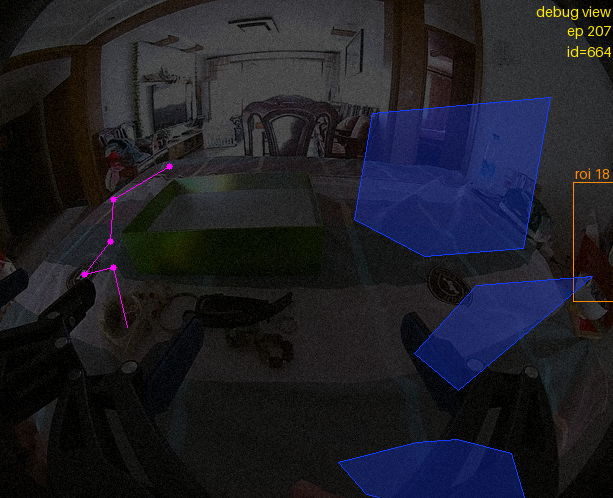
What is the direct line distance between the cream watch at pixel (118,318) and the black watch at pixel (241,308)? From the cream watch at pixel (118,318) to the black watch at pixel (241,308) it is 6.4 inches.
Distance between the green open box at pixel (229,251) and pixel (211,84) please Measured point to point, the green open box at pixel (229,251) and pixel (211,84) are 245.1 inches apart.
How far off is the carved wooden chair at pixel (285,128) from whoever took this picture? From the lens, the carved wooden chair at pixel (285,128) is about 39.4 inches away.
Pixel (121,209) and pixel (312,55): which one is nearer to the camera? In this photo, of pixel (121,209) and pixel (312,55), the one closer to the camera is pixel (121,209).
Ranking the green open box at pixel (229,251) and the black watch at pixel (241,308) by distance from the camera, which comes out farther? Between the green open box at pixel (229,251) and the black watch at pixel (241,308), the more distant from the lens is the green open box.
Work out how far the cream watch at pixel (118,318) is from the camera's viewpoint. The cream watch at pixel (118,318) is at a depth of 8.4 inches.
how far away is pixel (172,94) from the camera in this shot In camera coordinates, pixel (172,94) has a depth of 135.3 inches.
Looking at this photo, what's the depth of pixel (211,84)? In camera coordinates, pixel (211,84) has a depth of 175.3 inches.
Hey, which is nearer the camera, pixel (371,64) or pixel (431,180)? Comparing pixel (371,64) and pixel (431,180), the smaller distance from the camera belongs to pixel (431,180).
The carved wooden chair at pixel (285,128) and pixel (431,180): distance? distance from the carved wooden chair at pixel (285,128) to pixel (431,180) is roughly 27.1 inches
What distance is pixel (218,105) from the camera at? The depth of pixel (218,105) is 188.6 inches.
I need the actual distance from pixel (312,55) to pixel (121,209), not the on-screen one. From pixel (312,55) to pixel (121,209) it is 236.2 inches.
